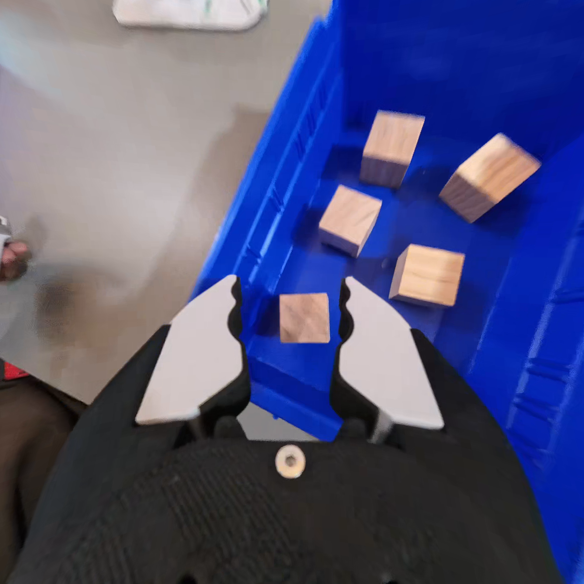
### checking depth order, pixel 170,77 or pixel 365,324 nearer the camera?
pixel 365,324

### Depth to pixel 401,95, please. Round it.
21 centimeters

### Is pixel 228,348 in front of pixel 479,68, as seen from the camera? Write 1 for yes and 0 for no.
1

### For this image, is pixel 438,197 less than 40 centimeters away from the camera? Write 1 for yes and 0 for no.
1

